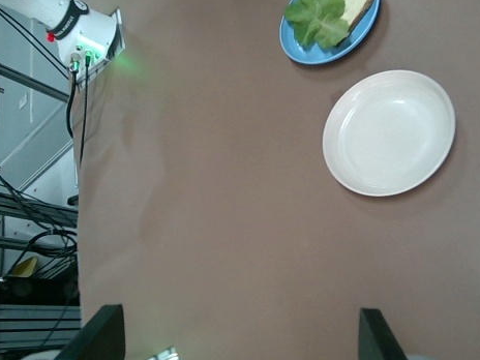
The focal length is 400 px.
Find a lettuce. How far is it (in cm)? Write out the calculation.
Pixel: (313, 15)
Endpoints: (293, 28), (344, 6)
Apparent span = sqrt((344 - 293)^2 + (28 - 6)^2) = 56 px
Physical span ≈ 10.1 cm
Distance = focal length * physical span / apparent span = 400 * 10.1 / 56 = 72.1 cm
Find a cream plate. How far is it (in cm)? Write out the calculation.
Pixel: (389, 130)
Endpoints: (324, 133), (453, 133)
Apparent span = 453 - 324 = 129 px
Physical span ≈ 19.7 cm
Distance = focal length * physical span / apparent span = 400 * 19.7 / 129 = 61.1 cm
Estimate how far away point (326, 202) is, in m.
0.64
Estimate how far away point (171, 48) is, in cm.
101.7
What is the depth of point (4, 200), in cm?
158.5
